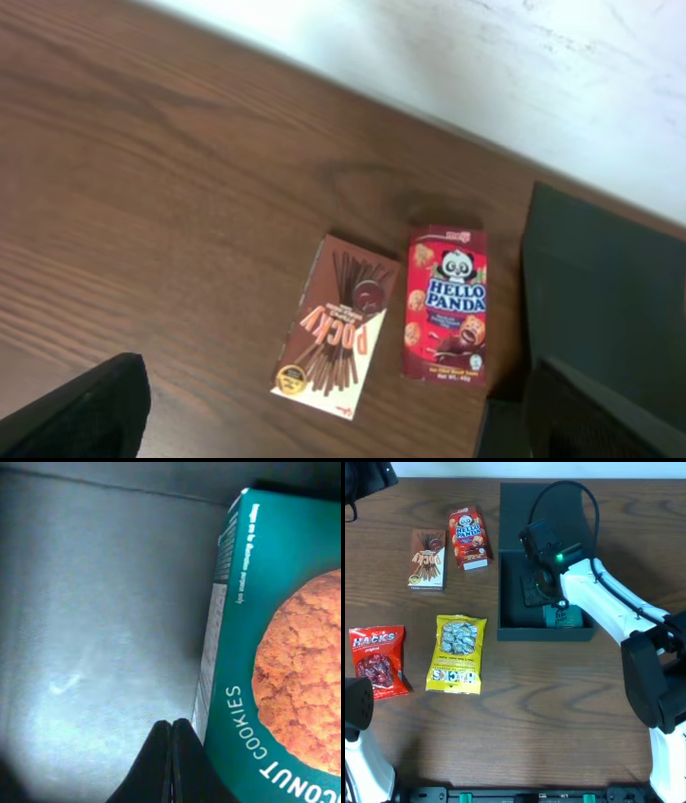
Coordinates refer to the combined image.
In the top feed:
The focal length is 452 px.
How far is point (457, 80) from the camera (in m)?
0.459
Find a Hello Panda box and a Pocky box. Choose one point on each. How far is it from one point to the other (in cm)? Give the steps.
Hello Panda box: at (446, 307), depth ≈ 41.2 cm
Pocky box: at (335, 326), depth ≈ 40.6 cm
Gap across the image ≈ 10.3 cm
Depth gap = 41.2 - 40.6 = 0.6 cm
Distance = √(gap across the image² + depth gap²) = √(10.3² + 0.6²) = 10.3 cm
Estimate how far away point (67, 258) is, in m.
0.407
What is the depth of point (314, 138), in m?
0.478
